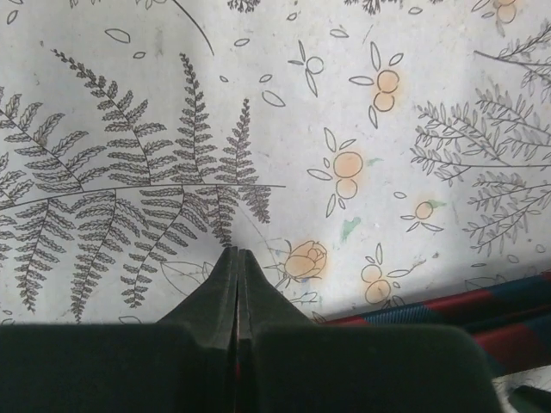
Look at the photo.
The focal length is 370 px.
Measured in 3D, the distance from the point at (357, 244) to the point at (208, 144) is 77 mm.
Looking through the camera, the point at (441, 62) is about 157 mm away.
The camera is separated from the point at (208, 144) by 140 mm.
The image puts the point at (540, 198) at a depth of 184 mm.
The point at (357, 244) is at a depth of 165 mm.
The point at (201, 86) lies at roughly 135 mm from the camera.
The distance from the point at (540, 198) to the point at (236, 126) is 149 mm.
